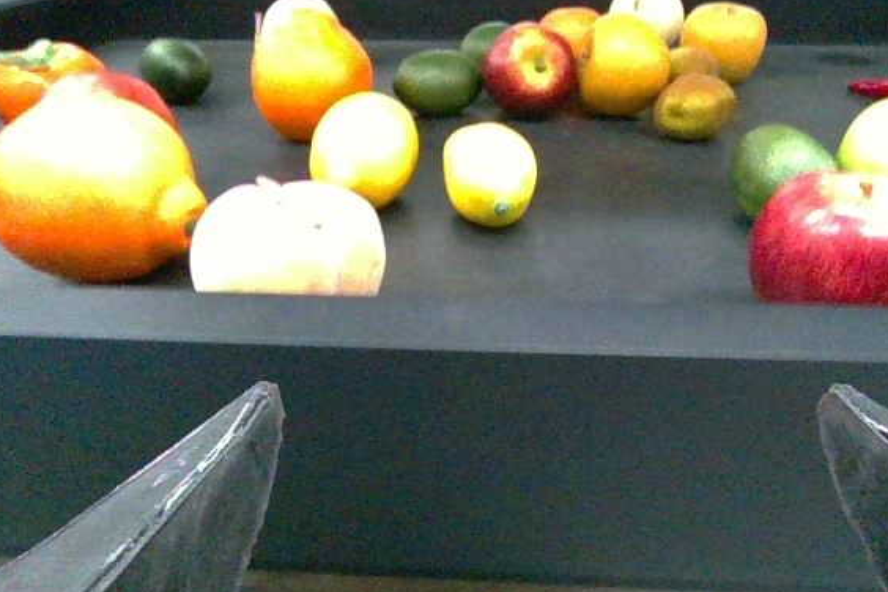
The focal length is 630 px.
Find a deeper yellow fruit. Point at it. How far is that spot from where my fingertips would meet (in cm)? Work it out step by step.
Where the fingertips would meet: pixel (544, 408), depth ≈ 10.0 cm
Deeper yellow fruit: pixel (364, 145), depth ≈ 37.5 cm
Forward = object depth - fingertip depth = 37.5 - 10.0 = 27.5 cm
Right of the fingertips ≈ -8.6 cm
Down from the fingertips ≈ -9.5 cm
Distance = √(forward² + right² + down²) = √(27.5² + (-8.6)² + (-9.5)²) = 30.3 cm
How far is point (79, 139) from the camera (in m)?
0.273
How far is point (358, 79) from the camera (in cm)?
48.2
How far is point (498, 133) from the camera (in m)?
0.382
